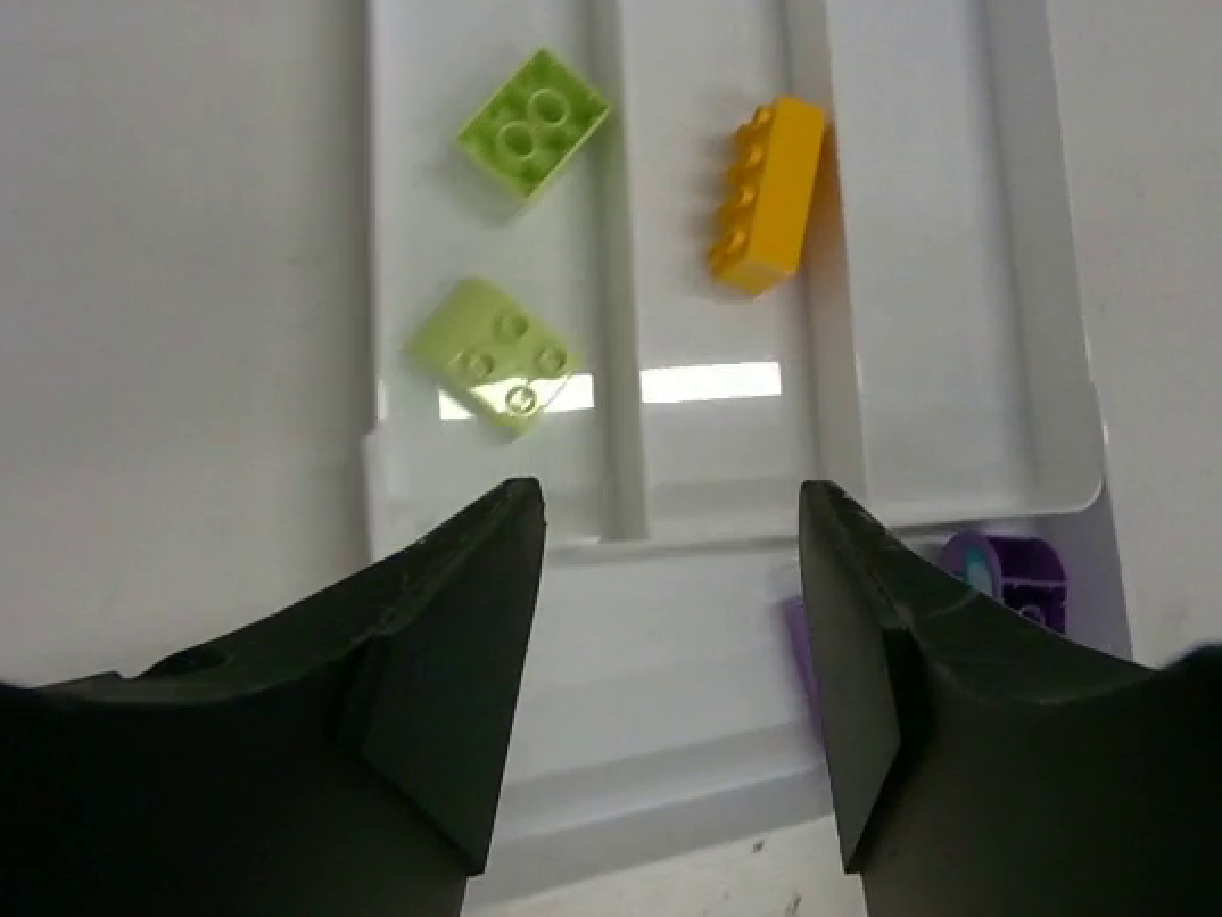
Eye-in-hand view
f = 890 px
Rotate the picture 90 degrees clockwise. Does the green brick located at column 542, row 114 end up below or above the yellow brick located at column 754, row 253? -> above
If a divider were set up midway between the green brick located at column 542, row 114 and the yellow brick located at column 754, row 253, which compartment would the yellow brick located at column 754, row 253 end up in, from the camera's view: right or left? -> right
